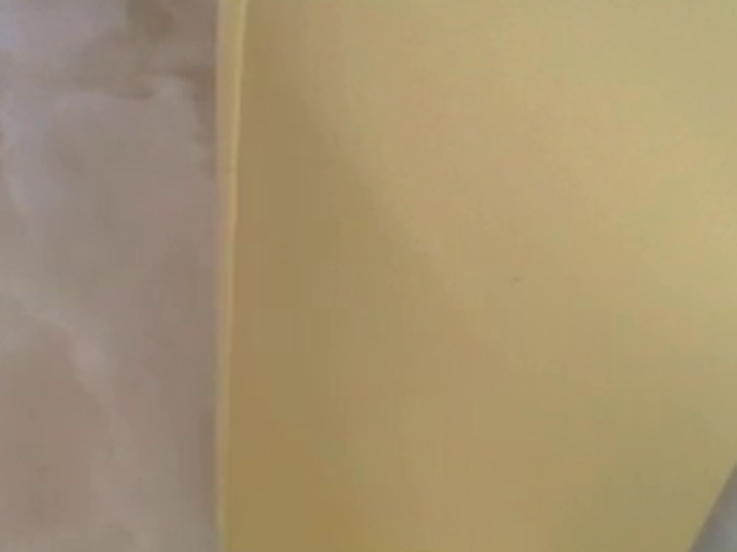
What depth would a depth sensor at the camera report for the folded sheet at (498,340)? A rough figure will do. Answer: roughly 6 in
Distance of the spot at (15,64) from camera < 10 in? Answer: yes
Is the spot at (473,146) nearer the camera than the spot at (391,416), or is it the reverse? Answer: the spot at (391,416)
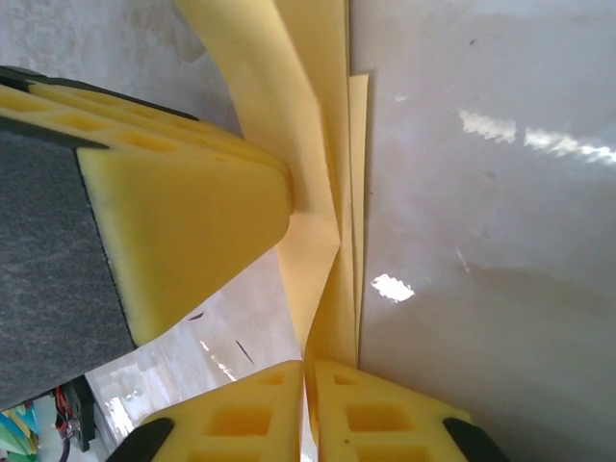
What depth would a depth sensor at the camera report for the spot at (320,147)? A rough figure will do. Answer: roughly 3 in
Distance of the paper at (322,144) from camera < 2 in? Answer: no
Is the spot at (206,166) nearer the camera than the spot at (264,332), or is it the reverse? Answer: the spot at (206,166)
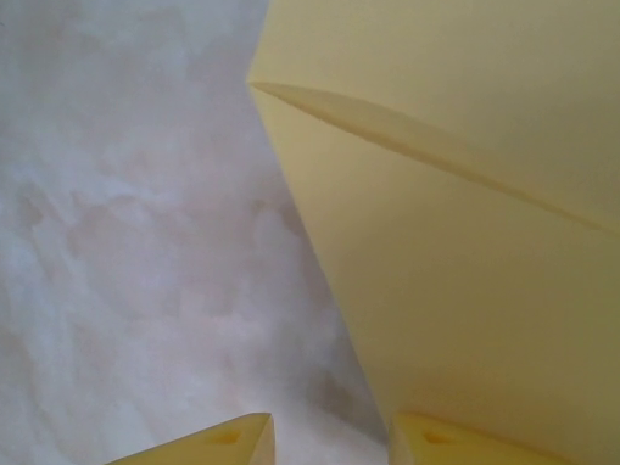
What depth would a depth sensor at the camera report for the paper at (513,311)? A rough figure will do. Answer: roughly 3 in
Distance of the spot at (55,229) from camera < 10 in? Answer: yes
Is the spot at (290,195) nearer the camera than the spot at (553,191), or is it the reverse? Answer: the spot at (553,191)
